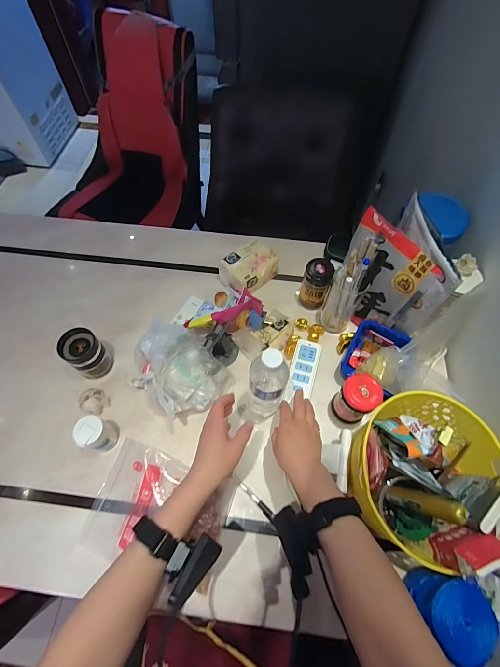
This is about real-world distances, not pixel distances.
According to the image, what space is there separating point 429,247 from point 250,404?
447 mm

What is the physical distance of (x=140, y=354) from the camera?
2.280ft

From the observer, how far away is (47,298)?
829 millimetres

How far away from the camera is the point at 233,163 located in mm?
1075

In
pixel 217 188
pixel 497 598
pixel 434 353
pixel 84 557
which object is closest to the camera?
pixel 497 598

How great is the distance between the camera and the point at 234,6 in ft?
3.725

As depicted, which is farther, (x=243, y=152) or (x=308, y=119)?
(x=243, y=152)

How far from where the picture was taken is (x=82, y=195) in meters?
1.505

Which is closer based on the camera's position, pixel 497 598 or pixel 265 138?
pixel 497 598

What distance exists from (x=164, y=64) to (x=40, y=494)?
142.4 centimetres

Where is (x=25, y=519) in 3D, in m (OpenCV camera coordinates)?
(-0.402, 0.333, 0.586)

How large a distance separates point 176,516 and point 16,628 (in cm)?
43.3

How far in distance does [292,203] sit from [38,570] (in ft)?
3.679

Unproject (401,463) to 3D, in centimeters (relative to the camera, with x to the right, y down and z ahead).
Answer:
(23.4, 20.0, 50.4)

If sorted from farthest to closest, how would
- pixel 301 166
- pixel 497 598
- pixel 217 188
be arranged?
pixel 217 188
pixel 301 166
pixel 497 598

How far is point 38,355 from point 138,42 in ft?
4.085

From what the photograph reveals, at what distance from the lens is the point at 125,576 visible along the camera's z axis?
0.345 meters

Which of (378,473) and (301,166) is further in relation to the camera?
(301,166)

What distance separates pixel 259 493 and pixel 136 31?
62.71 inches

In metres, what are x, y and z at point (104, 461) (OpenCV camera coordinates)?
(-0.279, 0.245, 0.628)

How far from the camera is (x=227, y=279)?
0.800 m

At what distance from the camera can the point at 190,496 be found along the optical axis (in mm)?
413

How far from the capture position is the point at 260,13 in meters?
1.139
